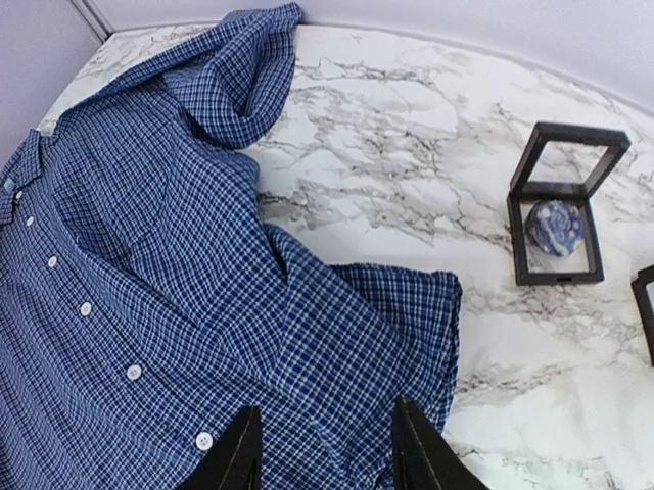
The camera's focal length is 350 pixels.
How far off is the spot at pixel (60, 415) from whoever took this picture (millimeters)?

238 mm

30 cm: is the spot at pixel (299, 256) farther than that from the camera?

No

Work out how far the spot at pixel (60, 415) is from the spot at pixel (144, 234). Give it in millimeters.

194 mm

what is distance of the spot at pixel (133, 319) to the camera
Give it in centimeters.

24.5 cm

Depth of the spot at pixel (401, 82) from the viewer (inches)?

11.8 in

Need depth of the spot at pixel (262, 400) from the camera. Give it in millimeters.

207 mm

